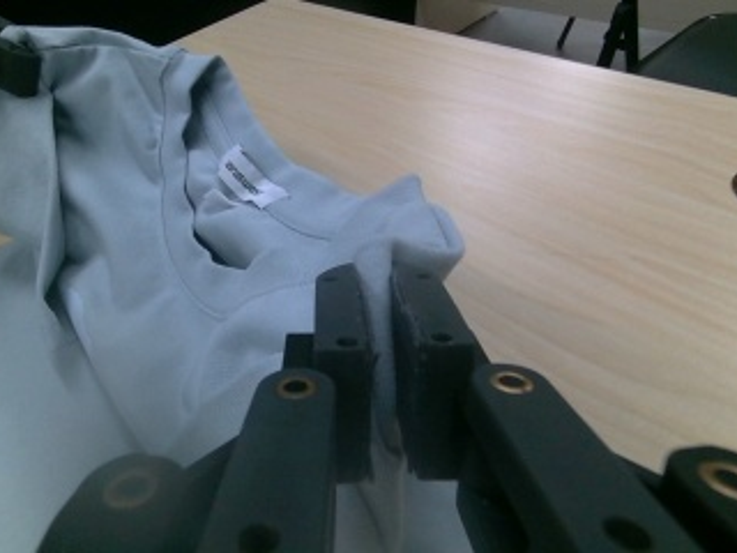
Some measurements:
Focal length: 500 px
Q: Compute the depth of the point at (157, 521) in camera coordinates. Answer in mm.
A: 51 millimeters
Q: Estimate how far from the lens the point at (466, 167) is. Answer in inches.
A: 12.8 inches
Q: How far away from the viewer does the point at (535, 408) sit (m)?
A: 0.067 meters
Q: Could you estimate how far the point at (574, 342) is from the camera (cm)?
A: 22.8 centimeters
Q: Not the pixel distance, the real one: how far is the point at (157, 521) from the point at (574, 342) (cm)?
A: 21.0 centimeters
